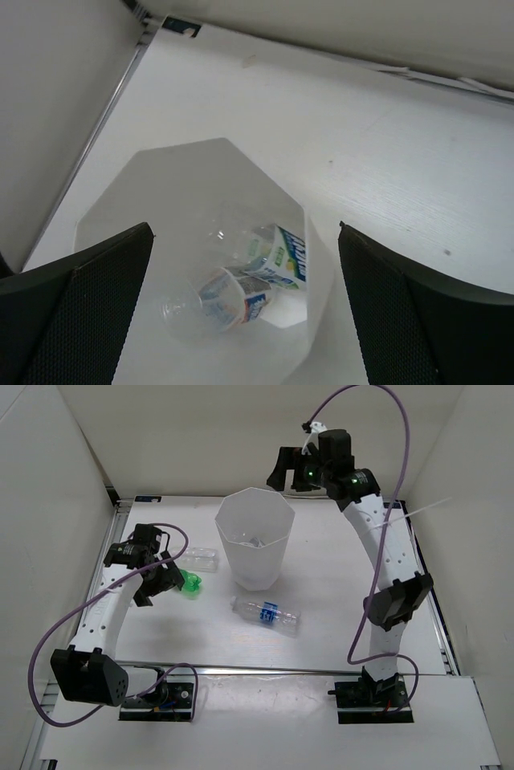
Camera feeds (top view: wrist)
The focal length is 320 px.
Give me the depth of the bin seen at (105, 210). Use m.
0.280 meters
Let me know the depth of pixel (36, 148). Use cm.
69.3 centimeters
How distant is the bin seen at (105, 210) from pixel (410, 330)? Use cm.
26.7 centimeters
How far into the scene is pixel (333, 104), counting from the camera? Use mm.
521 millimeters
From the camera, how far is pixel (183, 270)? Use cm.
37.4 centimeters
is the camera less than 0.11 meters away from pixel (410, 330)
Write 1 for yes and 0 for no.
1
